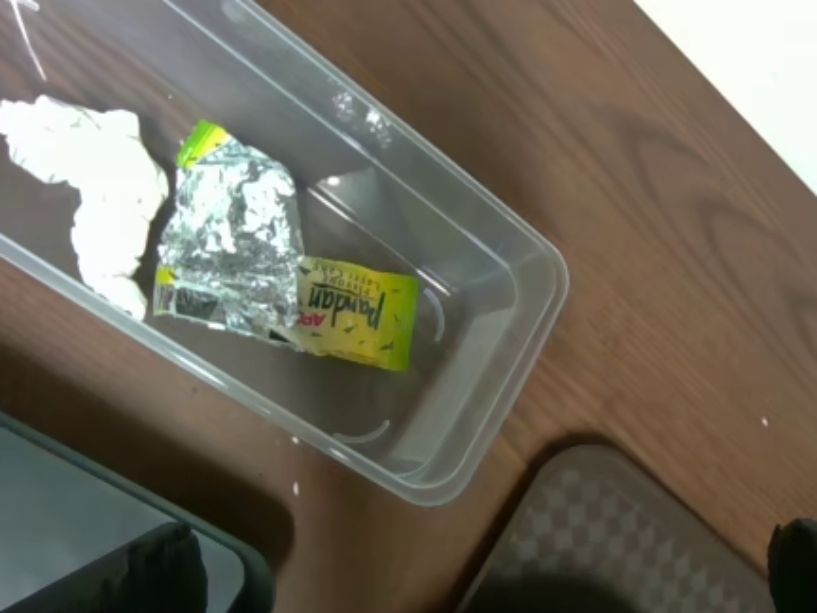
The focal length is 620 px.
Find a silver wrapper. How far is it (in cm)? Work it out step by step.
Pixel: (233, 233)
Endpoints: (225, 329), (239, 142)
Size in pixels = sqrt((239 - 225)^2 + (329 - 142)^2) = 188 px
True size: about 8.8 cm
Depth = focal length * true size / size in pixels = 620 * 8.8 / 188 = 29.0 cm
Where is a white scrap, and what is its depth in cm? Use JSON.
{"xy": [72, 144], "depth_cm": 26.2}
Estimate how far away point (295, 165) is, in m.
0.33
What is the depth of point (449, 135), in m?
0.39
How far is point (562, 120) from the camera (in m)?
0.43
